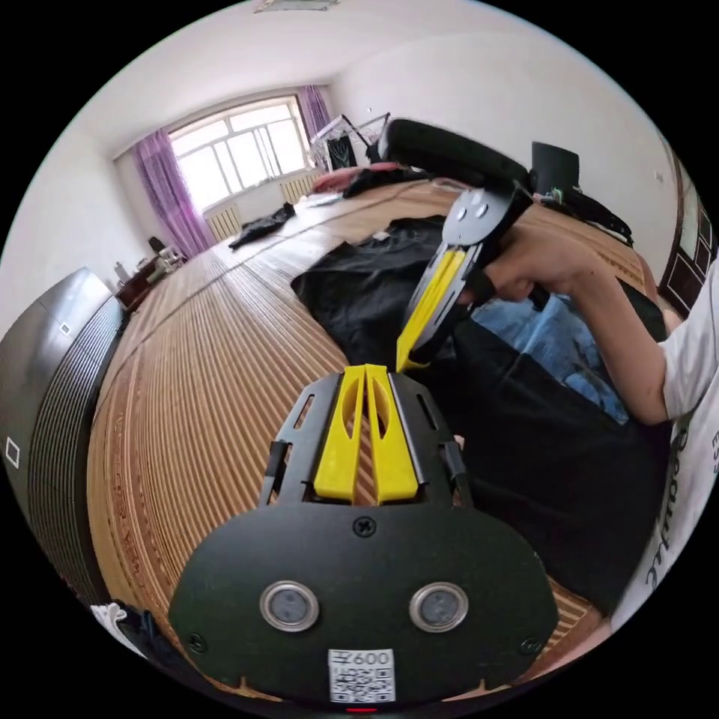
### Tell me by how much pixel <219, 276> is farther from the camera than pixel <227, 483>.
17.2 in

